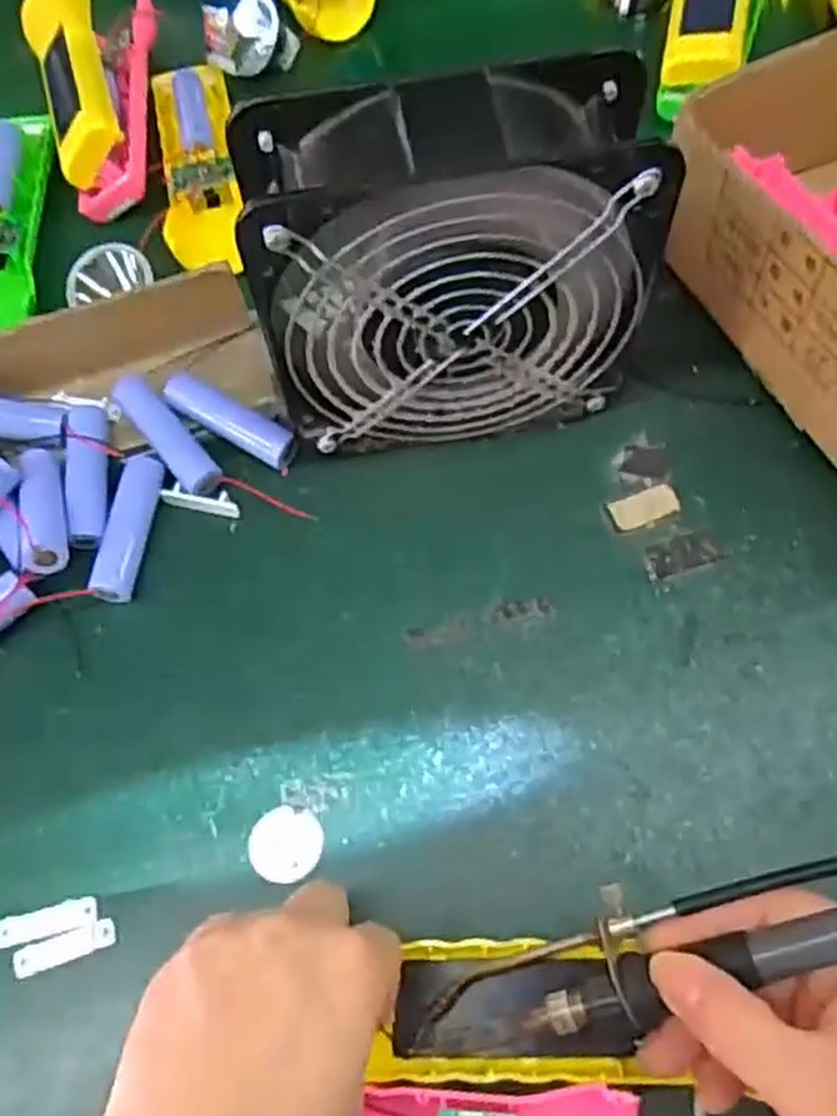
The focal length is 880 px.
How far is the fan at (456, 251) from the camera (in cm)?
35.3
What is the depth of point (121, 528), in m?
0.38
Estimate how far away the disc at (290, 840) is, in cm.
33.7
